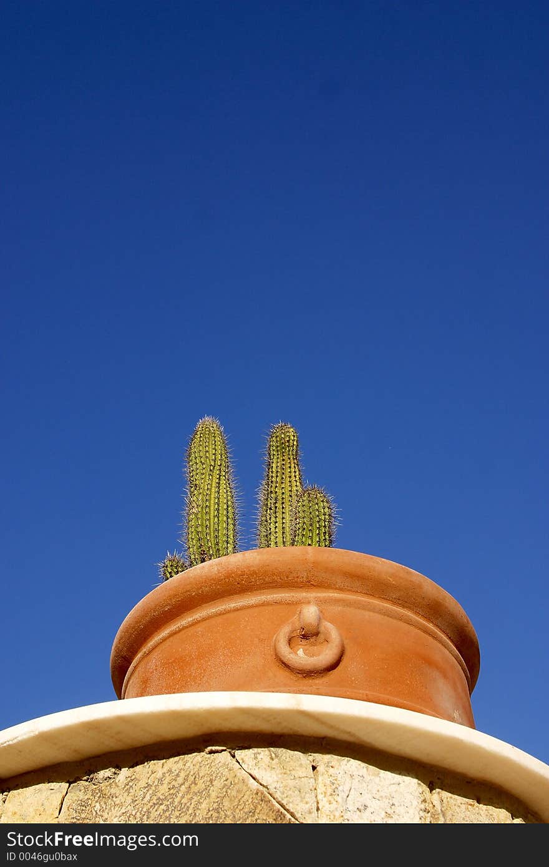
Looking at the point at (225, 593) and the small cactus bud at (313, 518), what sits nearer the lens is the point at (225, 593).
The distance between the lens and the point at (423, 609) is five feet.
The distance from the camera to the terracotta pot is four feet.
